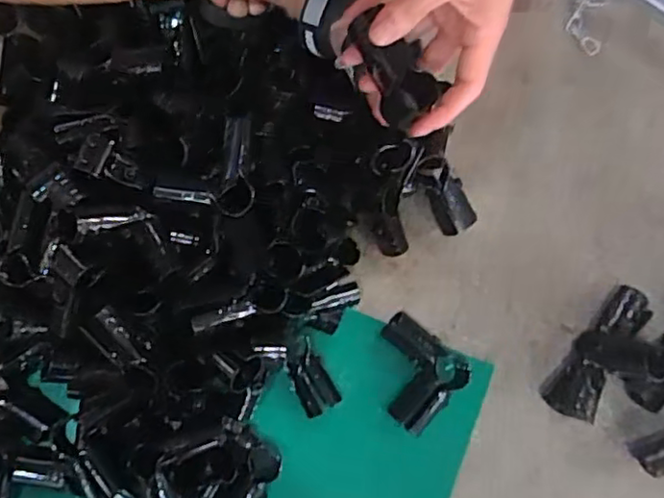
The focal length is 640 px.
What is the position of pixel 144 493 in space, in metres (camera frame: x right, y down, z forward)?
(-0.154, 0.199, 0.498)

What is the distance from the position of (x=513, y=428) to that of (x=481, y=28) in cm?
36.2

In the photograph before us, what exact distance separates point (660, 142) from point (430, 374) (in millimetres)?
325

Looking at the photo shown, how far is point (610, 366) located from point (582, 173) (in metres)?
0.19

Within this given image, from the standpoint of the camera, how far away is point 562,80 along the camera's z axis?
0.68 meters

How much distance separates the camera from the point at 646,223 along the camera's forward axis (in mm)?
673

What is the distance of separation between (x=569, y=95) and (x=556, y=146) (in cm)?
5.3

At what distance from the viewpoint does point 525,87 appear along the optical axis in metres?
0.68

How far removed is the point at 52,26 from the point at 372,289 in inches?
15.98

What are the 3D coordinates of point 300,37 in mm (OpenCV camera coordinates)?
(-32, -184, 555)

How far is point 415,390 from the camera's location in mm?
586

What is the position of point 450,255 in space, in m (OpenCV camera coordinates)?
(0.106, 0.006, 0.638)

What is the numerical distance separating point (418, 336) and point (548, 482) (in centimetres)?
18.4

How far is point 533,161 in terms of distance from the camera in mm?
665

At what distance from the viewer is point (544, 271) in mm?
649

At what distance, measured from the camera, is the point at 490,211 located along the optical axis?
2.138 feet

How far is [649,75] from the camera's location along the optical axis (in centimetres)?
69.3

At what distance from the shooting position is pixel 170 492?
51.0 cm
